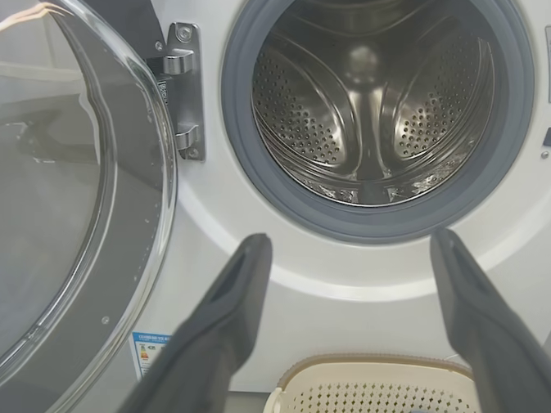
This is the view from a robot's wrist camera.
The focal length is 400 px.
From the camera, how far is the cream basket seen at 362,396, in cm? 55.4
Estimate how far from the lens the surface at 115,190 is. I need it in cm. 32.6
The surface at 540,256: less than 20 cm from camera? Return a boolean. False
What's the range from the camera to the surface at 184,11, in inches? 14.6
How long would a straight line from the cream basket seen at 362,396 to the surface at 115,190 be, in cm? 42.0
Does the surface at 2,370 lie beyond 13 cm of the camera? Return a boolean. True
